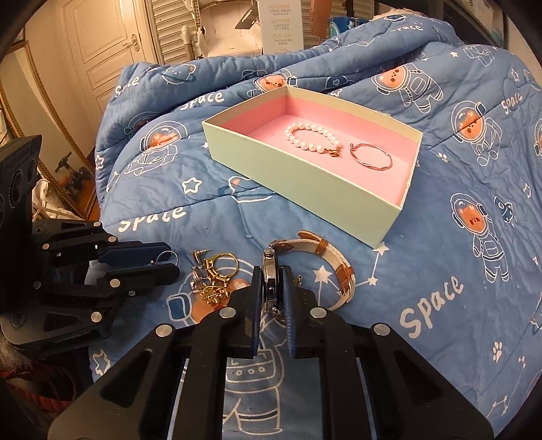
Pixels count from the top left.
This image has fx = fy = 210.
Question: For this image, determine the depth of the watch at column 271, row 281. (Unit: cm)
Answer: 11.2 centimeters, roughly.

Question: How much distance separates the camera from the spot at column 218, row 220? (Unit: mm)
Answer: I'd say 175 millimeters.

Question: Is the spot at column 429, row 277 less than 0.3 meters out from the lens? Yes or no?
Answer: yes

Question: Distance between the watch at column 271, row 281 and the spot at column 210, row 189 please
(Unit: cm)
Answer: 12.2 centimeters

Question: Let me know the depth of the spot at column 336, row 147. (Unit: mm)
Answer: That's 232 millimeters.

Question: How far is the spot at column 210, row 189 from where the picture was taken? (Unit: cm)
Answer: I'd estimate 19.8 centimeters.

